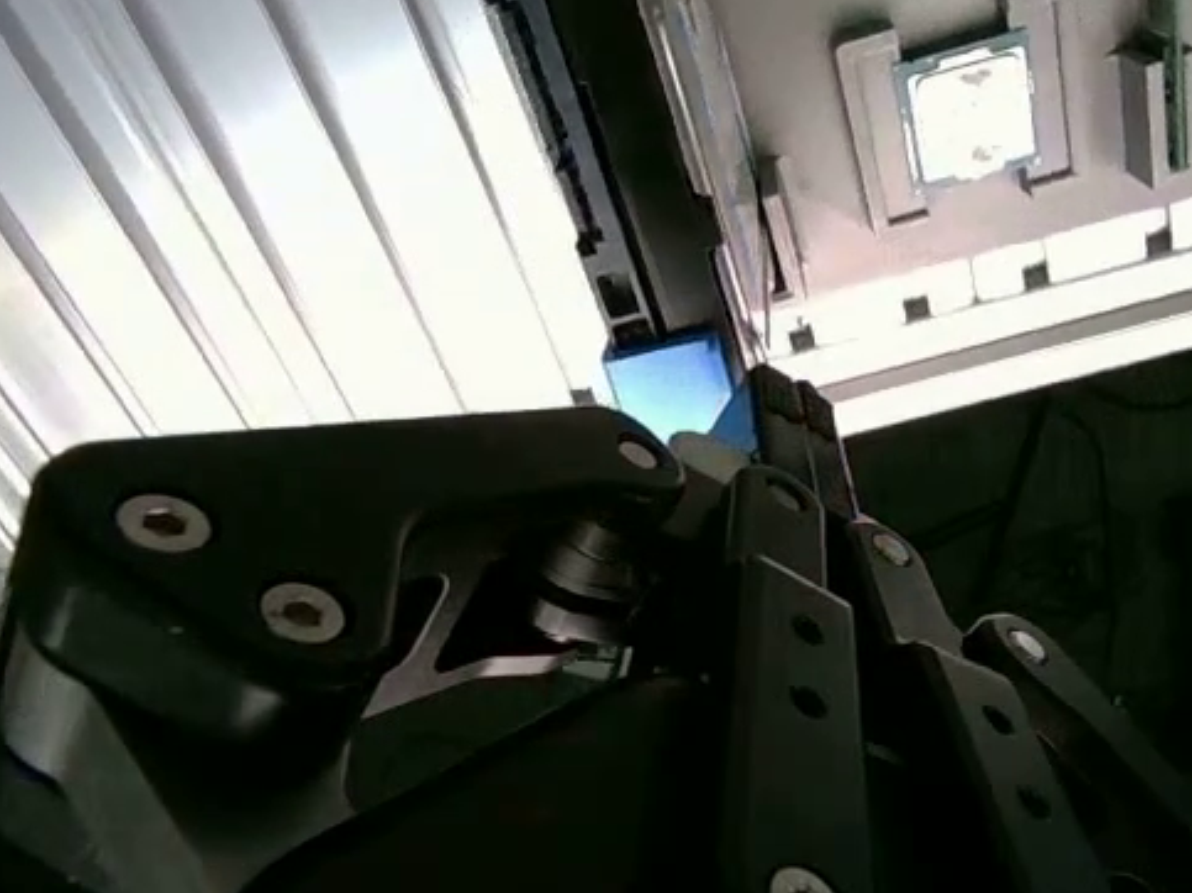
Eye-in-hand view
the processor chip breadth - 36 mm
camera-to-processor chip distance - 273 mm
